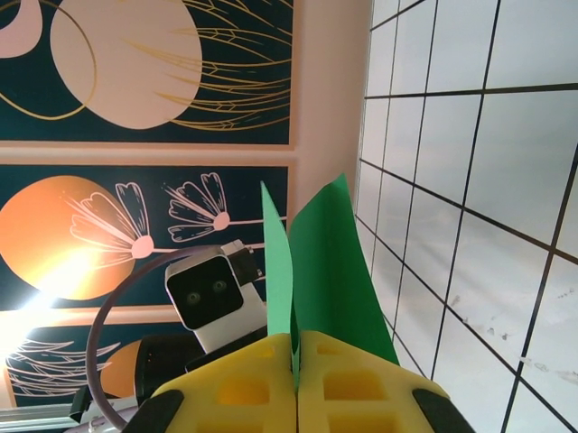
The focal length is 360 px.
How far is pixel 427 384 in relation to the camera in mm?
64

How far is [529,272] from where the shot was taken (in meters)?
0.248

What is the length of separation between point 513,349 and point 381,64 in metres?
0.405

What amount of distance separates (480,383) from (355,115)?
51.4 cm

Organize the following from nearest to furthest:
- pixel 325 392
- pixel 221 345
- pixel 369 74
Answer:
pixel 325 392 < pixel 221 345 < pixel 369 74

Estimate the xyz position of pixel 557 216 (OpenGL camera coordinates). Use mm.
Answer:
(172, 3, -225)

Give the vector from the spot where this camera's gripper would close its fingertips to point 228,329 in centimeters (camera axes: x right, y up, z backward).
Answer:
(-4.4, -4.1, -15.1)

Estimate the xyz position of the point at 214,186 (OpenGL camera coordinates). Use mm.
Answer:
(-146, 67, -705)

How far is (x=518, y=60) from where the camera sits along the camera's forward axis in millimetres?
254

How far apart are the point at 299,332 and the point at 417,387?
31 millimetres

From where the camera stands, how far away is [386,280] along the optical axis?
503mm

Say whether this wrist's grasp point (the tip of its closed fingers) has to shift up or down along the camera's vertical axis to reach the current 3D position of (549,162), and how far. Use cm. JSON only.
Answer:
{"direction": "up", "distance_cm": 7.2}

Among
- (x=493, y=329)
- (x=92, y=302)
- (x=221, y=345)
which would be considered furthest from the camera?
(x=92, y=302)

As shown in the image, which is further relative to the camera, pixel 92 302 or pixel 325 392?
pixel 92 302

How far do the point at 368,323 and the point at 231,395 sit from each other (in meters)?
0.055

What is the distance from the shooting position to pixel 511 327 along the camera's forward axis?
0.266 meters

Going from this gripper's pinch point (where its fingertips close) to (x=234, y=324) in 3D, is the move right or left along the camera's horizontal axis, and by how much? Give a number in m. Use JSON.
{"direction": "left", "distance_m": 0.039}

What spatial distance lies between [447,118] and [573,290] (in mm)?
194

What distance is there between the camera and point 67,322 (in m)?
0.750

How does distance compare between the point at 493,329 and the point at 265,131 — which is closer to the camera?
the point at 493,329

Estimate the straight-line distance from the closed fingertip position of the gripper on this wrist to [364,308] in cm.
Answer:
3.0

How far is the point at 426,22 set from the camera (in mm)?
382

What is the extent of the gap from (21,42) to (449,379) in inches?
31.58

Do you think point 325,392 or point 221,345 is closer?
point 325,392

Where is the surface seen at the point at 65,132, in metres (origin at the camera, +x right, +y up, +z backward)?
(-0.408, 0.161, -0.646)

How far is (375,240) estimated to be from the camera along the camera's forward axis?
54.9 cm

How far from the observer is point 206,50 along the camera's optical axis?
2.066 feet
